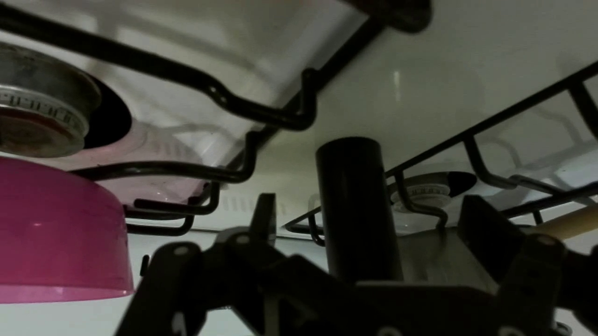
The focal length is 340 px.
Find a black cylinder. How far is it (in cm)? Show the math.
Location: (362, 248)
Opposite edges: (322, 215), (390, 206)
Size in pixels = √((390 - 322)² + (215 - 206)²) = 69 px
Physical size ≈ 3.8 cm
Distance from the camera = focal length × physical size / size in pixels = 340 × 3.8 / 69 = 18.7 cm
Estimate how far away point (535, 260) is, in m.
0.10
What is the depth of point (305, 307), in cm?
8.1
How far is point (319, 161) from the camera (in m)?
0.20
